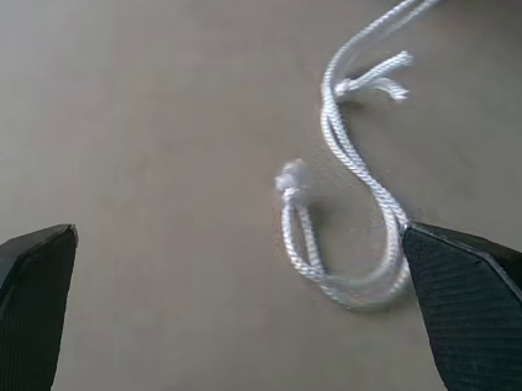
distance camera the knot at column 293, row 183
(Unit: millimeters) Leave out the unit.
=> 145
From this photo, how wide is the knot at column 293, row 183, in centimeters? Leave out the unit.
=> 1.0
